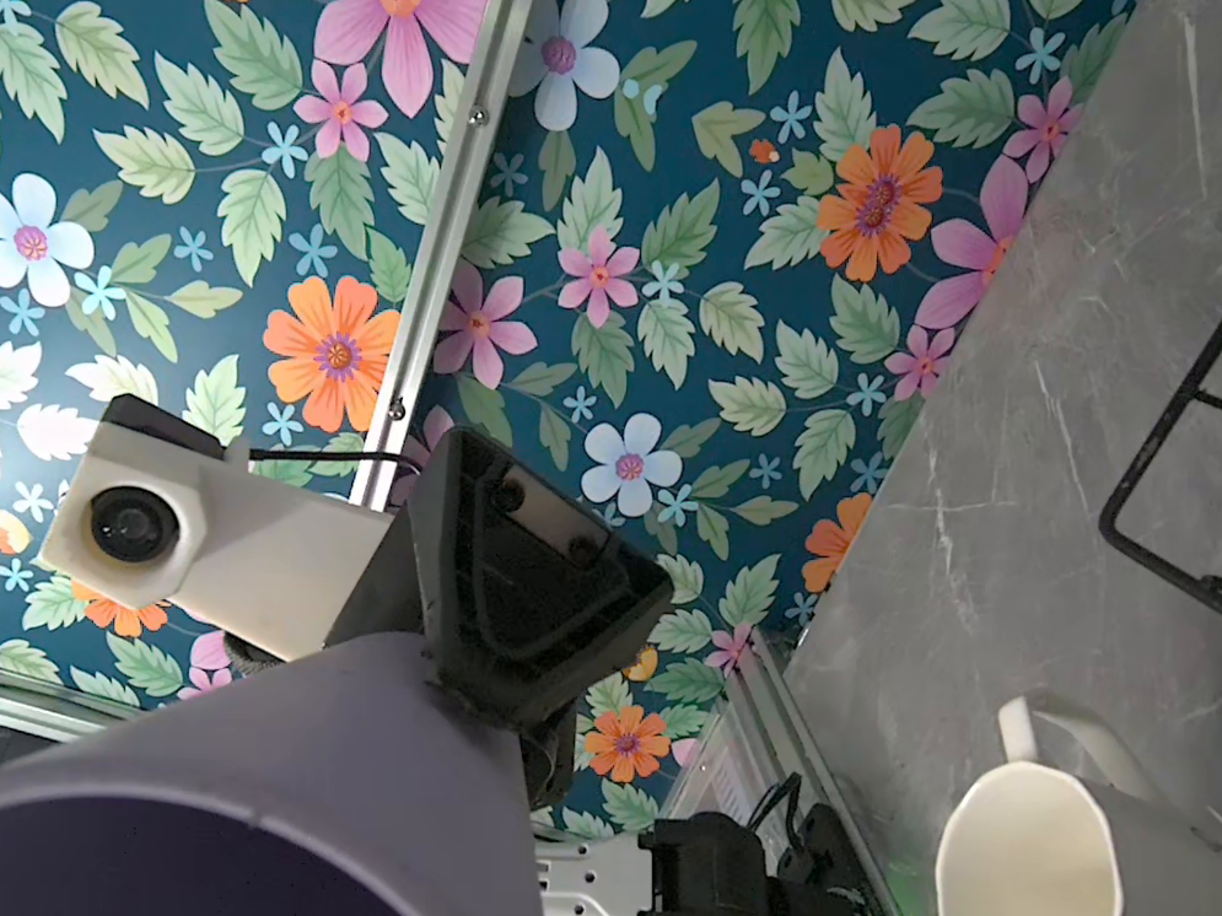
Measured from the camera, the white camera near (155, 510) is 20.7 cm away.
